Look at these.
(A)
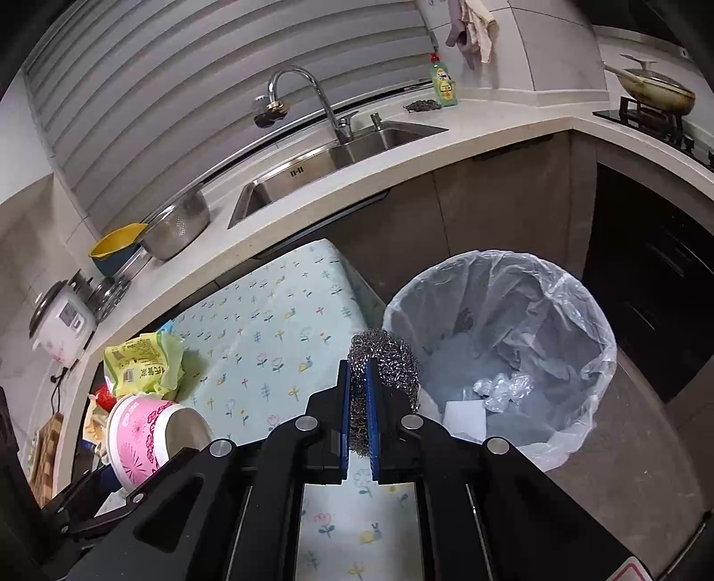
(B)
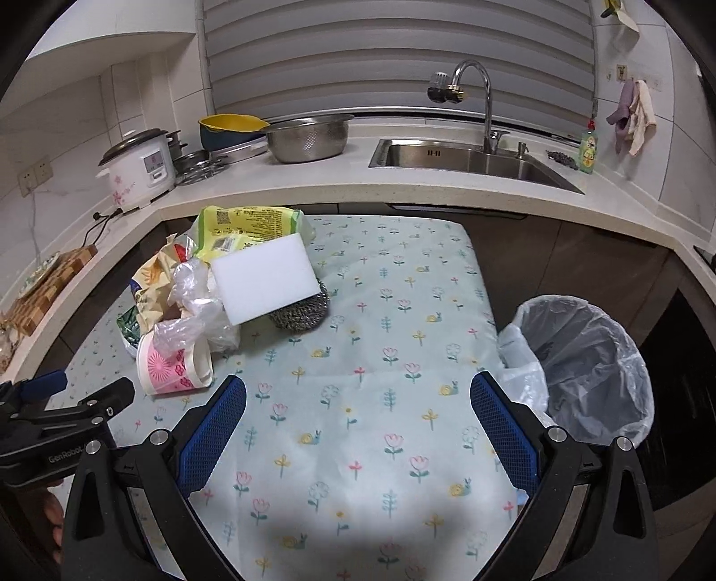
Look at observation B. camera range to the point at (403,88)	813 mm
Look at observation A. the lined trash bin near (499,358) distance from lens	433 mm
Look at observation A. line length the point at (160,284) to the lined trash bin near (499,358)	737 mm
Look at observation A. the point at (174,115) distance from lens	683 mm
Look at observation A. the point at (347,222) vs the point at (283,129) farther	the point at (283,129)
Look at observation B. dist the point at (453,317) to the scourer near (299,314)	179 mm
